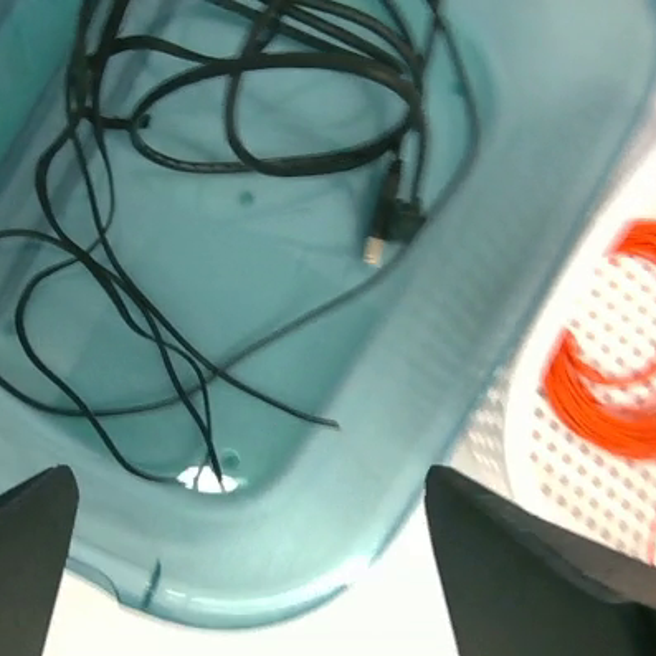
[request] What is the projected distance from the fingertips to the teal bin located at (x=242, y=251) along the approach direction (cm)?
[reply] approx. 19.1 centimeters
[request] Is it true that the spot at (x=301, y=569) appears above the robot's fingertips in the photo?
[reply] no
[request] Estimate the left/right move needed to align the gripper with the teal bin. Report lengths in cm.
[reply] left by 0.5 centimeters
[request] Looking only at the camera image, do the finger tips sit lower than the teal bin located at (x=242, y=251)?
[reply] yes
